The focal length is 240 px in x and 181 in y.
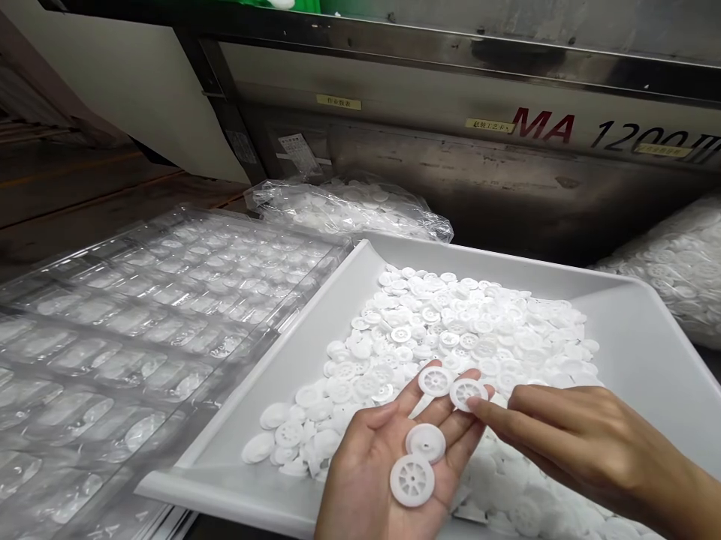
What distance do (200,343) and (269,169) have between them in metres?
0.47

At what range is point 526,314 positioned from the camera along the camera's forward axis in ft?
1.07

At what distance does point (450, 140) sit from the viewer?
0.39m

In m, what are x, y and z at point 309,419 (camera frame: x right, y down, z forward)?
(-0.050, 0.206, 0.269)

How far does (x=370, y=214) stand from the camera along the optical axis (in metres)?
0.40

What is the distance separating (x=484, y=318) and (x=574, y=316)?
0.558ft

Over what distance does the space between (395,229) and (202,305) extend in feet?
0.99

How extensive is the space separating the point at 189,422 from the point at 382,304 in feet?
0.82

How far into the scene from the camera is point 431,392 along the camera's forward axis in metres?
0.18

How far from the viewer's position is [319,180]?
1.708ft

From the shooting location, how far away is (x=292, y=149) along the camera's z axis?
0.50 m

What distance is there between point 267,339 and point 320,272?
0.14 metres

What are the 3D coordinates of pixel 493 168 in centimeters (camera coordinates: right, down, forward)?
(23.9, -24.5, 39.4)

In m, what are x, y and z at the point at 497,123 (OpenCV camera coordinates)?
(0.212, -0.305, 0.339)

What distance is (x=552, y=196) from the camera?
39.3 centimetres

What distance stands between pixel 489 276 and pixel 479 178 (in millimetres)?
247

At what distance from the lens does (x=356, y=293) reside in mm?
384

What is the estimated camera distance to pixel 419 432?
164 mm
